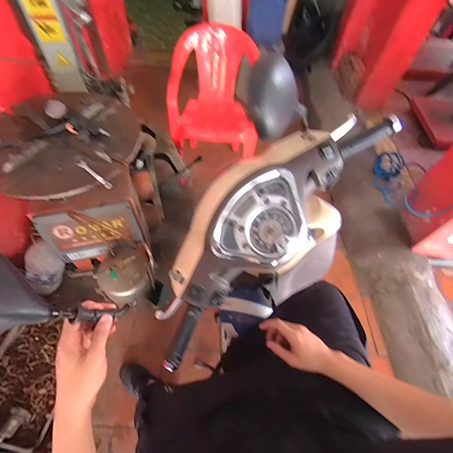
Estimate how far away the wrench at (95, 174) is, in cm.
83.5
